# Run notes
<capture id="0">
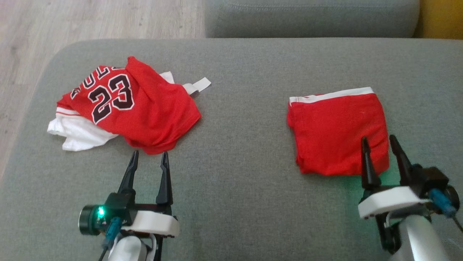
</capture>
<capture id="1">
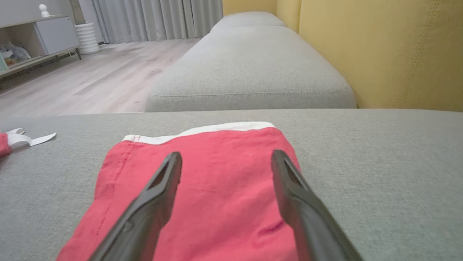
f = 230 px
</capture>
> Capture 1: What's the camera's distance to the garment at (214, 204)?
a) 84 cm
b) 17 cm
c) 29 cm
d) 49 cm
b
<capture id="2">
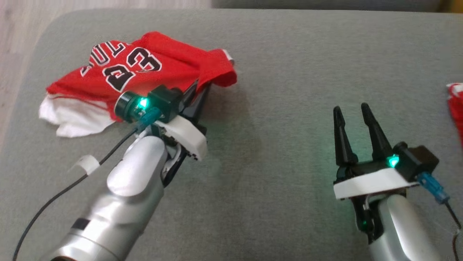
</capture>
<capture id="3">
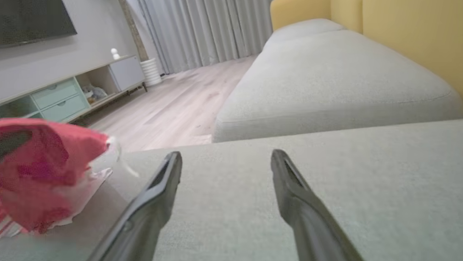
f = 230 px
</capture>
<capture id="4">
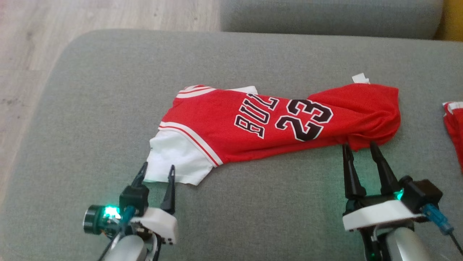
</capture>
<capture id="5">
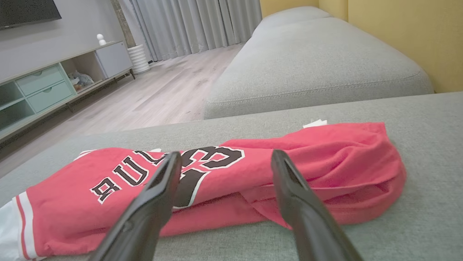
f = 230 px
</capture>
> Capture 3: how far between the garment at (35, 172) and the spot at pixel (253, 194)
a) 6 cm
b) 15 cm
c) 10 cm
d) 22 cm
d
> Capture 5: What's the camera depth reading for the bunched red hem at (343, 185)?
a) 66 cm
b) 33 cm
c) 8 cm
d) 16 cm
d
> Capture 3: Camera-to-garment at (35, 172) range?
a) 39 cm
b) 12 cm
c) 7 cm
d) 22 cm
d
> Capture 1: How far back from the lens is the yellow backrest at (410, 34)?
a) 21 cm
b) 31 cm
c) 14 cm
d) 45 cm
d
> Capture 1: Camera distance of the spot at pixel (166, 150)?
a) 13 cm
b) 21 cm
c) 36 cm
b
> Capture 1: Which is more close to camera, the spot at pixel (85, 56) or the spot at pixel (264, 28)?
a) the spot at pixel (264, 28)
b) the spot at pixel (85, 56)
a
